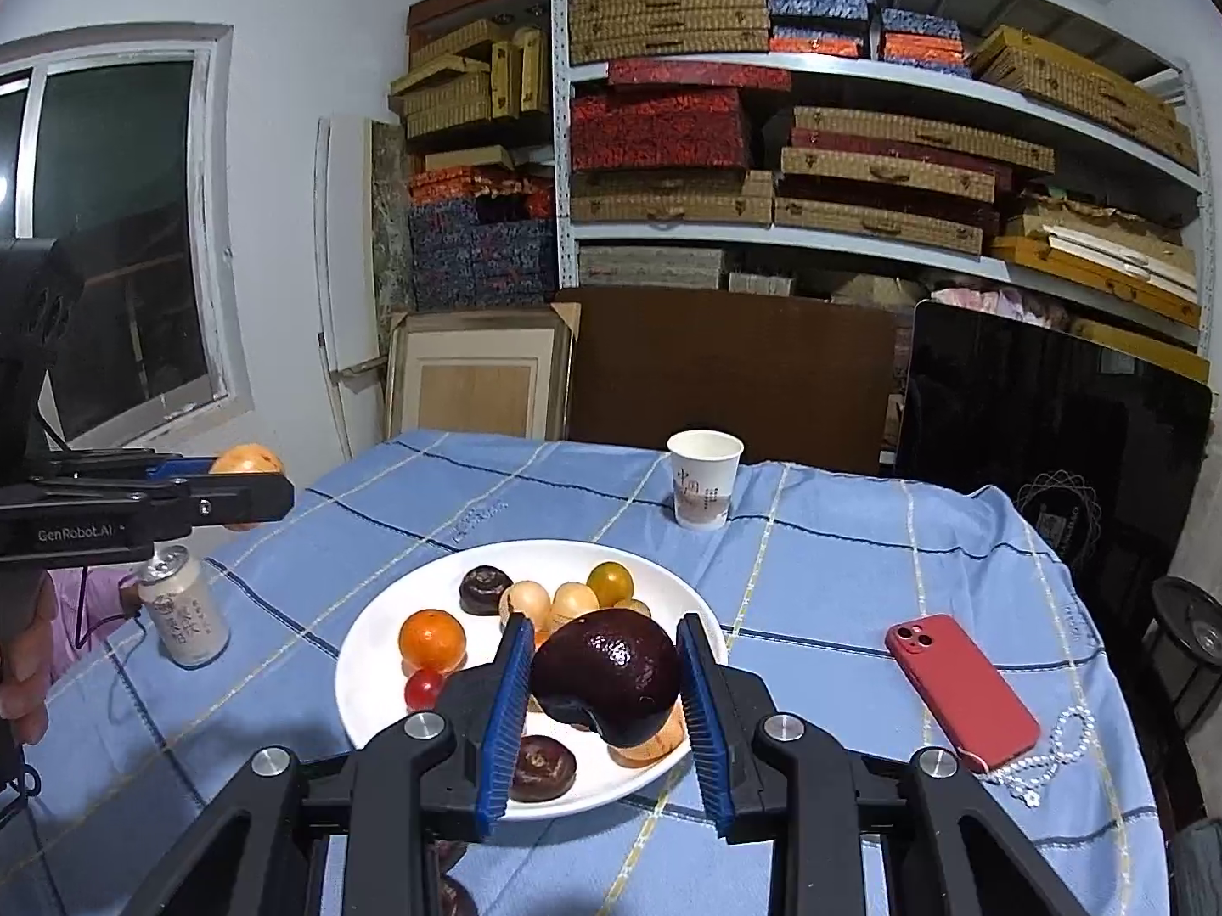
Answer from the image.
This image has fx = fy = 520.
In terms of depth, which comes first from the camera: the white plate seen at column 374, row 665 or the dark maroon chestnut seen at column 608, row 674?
The dark maroon chestnut is closest.
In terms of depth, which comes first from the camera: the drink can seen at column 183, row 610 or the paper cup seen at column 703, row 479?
The drink can is closest.
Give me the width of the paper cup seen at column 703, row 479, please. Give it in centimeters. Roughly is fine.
I'd put it at 6 cm.
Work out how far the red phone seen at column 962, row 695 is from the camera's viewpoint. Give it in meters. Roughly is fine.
Looks like 0.29 m.
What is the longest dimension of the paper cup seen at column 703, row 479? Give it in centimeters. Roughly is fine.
10 cm, roughly.
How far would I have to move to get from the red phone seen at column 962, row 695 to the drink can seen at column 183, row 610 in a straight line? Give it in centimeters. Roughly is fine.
Estimated: 59 cm.
